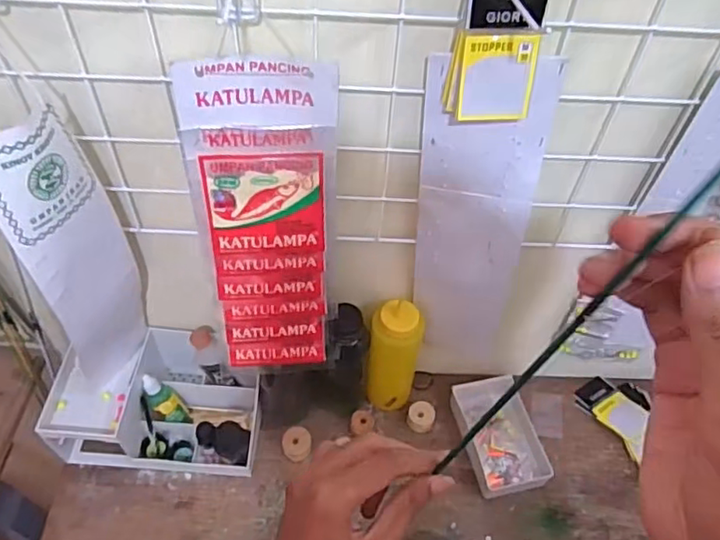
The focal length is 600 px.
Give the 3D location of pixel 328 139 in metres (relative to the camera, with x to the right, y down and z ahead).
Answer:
(-0.025, -0.104, 0.480)

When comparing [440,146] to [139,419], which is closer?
[440,146]

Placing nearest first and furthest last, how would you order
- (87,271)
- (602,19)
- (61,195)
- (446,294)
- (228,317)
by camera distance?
(602,19), (61,195), (87,271), (228,317), (446,294)

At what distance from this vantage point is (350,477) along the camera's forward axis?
338 millimetres

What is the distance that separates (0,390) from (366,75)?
562 mm

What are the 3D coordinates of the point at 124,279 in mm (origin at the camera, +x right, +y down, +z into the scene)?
(-234, 10, 598)

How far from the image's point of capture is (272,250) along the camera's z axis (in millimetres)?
540

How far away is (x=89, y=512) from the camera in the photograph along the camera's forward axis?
0.699 metres

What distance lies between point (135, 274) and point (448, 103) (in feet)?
1.177

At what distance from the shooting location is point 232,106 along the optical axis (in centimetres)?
45.6

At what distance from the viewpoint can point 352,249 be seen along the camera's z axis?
0.648 metres

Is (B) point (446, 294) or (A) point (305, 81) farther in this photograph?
(B) point (446, 294)

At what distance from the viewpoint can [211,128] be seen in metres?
0.464

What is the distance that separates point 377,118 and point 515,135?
0.112 meters

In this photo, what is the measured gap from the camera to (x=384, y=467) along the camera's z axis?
0.350 meters

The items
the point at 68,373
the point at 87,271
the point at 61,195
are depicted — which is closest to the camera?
the point at 61,195

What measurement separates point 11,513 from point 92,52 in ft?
1.900

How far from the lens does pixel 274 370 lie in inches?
26.77

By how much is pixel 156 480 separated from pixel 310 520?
46.6 cm

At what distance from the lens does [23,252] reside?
0.471m

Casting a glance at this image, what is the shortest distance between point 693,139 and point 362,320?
0.364m

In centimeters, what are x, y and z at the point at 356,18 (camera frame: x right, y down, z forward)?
(-0.2, -17.8, 42.5)

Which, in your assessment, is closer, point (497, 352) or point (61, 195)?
point (61, 195)
